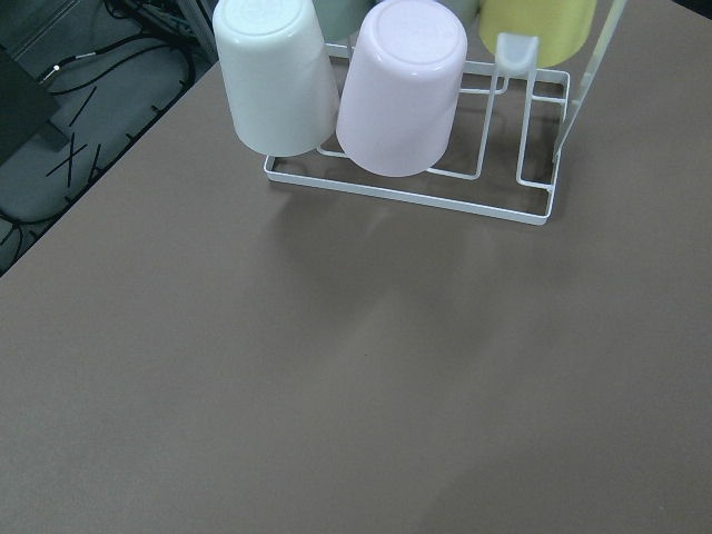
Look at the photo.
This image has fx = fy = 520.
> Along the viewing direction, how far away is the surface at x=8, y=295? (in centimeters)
42.9 cm
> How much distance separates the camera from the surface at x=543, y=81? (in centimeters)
43.2 cm
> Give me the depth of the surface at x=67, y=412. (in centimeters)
39.3 cm
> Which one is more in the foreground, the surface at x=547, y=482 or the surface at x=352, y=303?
the surface at x=547, y=482
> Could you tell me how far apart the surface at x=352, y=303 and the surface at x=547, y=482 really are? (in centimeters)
18.1 cm
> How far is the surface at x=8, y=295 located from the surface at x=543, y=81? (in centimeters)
48.0 cm
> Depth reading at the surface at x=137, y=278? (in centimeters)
42.1 cm
